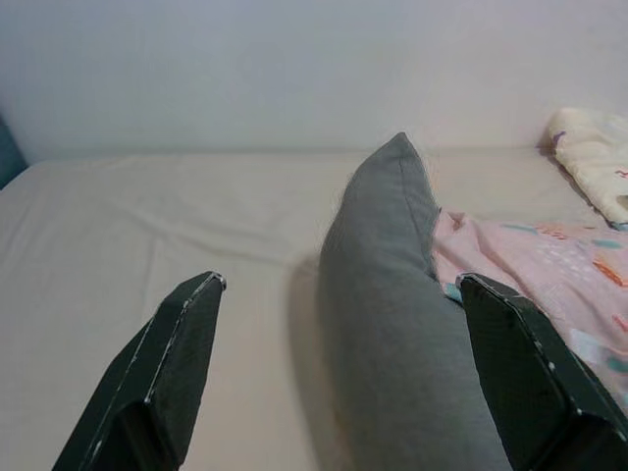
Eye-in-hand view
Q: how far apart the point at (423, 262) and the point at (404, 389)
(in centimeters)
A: Just about 12cm.
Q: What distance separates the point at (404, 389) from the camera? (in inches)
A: It's roughly 11in from the lens.
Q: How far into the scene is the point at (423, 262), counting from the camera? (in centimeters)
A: It's 37cm away.
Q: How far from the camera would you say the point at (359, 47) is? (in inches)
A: Close to 33in.
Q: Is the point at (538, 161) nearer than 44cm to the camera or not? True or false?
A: false
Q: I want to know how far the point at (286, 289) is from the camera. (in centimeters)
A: It's about 63cm away.
